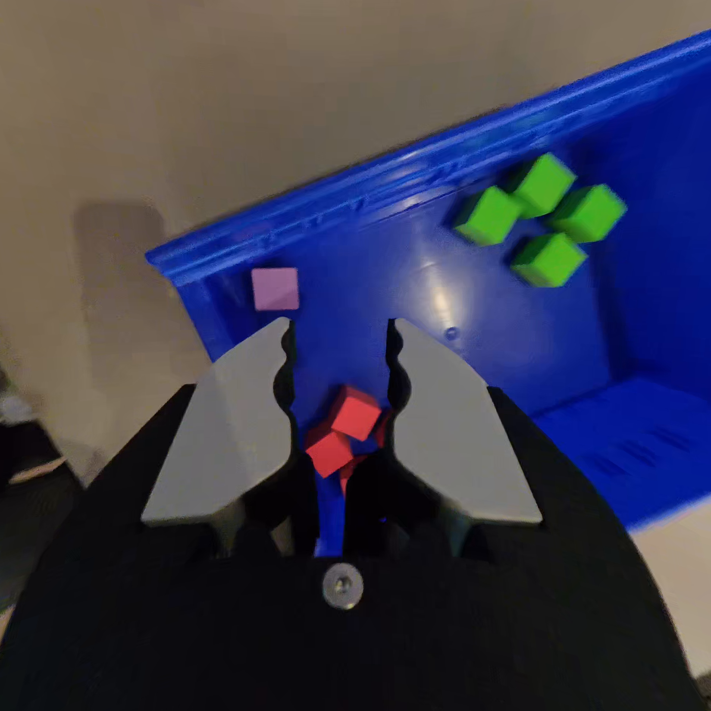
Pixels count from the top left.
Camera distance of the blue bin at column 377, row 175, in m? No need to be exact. About 0.14 m
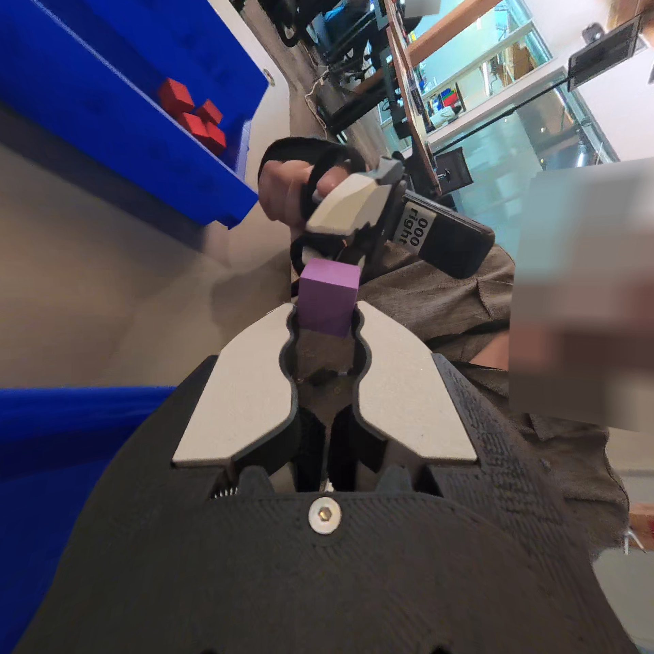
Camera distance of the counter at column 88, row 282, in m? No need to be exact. About 0.24 m
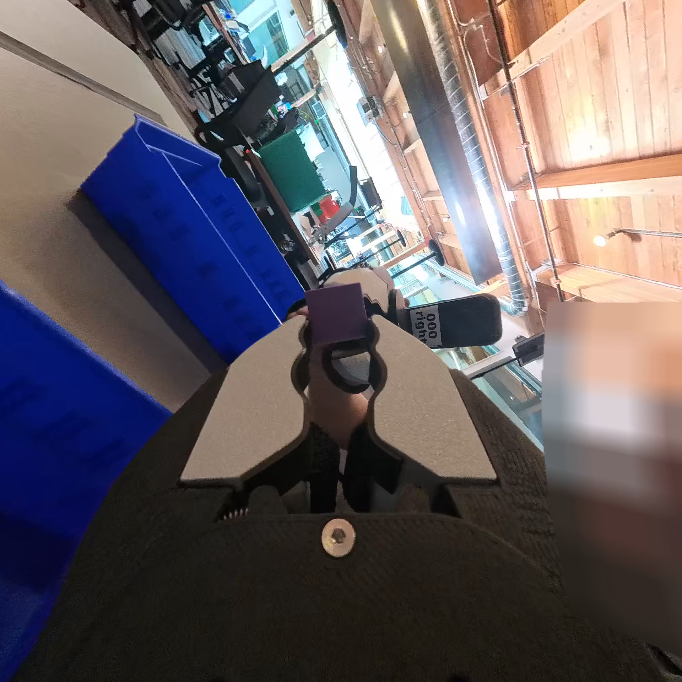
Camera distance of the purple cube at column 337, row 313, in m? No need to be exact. About 0.13 m
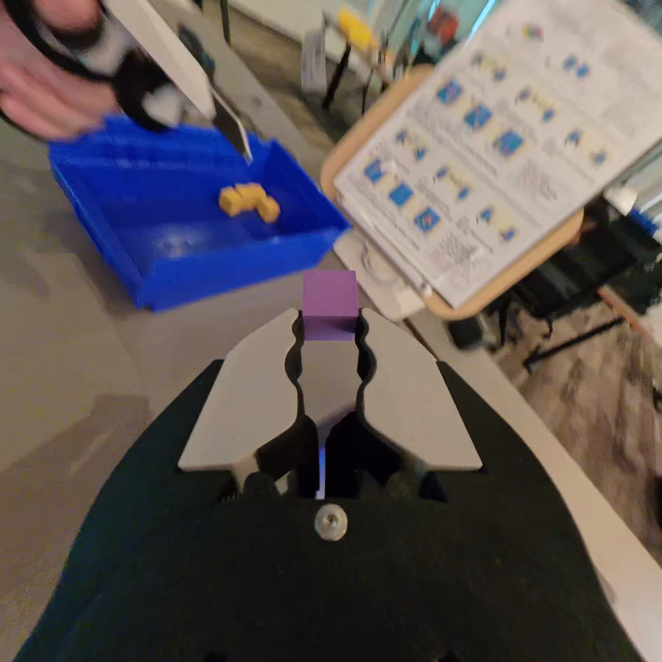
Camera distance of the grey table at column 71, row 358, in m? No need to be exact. About 0.26 m
